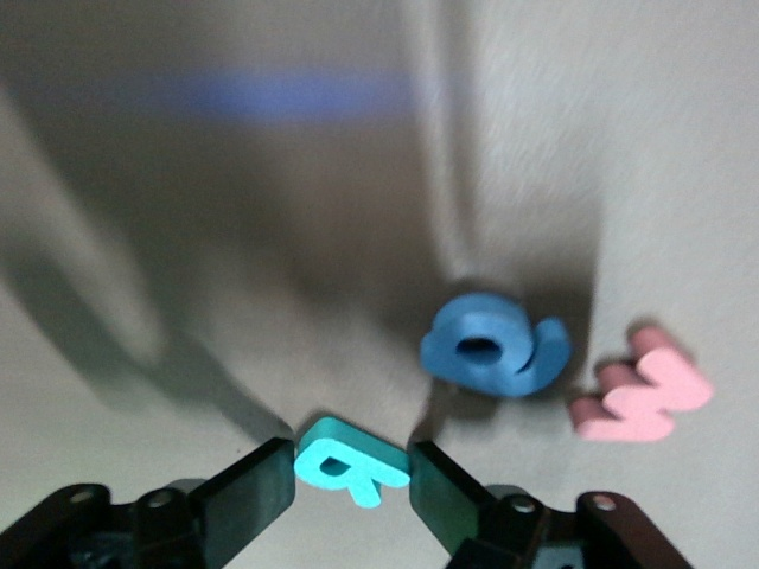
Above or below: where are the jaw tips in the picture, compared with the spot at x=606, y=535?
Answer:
Above
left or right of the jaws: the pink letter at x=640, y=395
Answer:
right
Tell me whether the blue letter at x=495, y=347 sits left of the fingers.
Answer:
No
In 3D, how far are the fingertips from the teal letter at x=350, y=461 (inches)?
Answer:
1
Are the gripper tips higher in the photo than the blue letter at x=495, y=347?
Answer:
No
